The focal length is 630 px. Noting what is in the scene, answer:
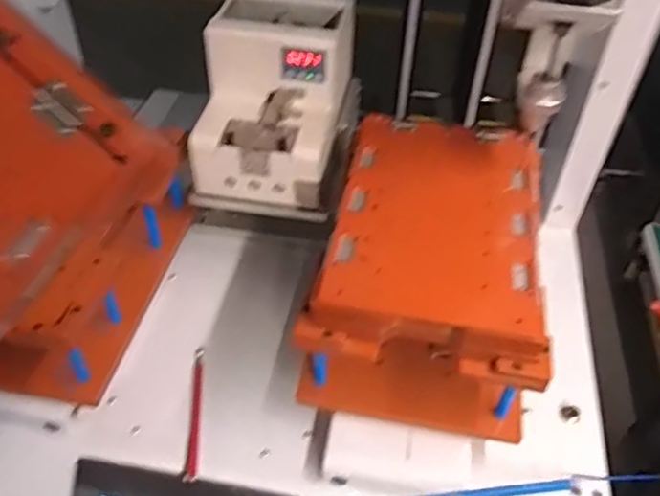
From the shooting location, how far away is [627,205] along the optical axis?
1.494m

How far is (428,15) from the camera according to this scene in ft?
5.662

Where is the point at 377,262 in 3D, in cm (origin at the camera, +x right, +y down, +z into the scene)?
(3.6, 1.1, 48.8)

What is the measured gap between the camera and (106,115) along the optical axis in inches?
11.28

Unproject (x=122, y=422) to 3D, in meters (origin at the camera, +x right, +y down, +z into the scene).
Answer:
(-0.187, 0.158, 0.573)

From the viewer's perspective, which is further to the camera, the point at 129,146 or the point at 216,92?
the point at 216,92

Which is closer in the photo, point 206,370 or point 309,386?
point 309,386

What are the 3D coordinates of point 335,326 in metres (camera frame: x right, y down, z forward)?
(0.004, 0.058, 0.475)

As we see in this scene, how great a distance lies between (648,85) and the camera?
1.673m

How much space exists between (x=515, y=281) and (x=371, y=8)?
1.334 metres

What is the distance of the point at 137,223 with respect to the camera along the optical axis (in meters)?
0.633

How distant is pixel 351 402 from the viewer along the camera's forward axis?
0.553m

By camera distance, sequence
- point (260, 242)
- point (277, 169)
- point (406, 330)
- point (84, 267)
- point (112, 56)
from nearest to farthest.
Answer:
point (406, 330)
point (84, 267)
point (277, 169)
point (260, 242)
point (112, 56)

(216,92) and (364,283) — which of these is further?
(216,92)

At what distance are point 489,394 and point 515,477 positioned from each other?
0.078 meters

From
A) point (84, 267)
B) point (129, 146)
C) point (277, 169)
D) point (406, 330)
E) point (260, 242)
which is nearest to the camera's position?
point (129, 146)

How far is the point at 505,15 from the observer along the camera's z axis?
50.7 centimetres

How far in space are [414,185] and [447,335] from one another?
14.6 cm

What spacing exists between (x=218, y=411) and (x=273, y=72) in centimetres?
32.5

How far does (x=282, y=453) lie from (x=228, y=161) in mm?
276

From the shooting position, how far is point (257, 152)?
597 mm

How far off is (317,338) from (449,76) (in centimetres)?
150.0

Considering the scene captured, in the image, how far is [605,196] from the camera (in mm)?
1569
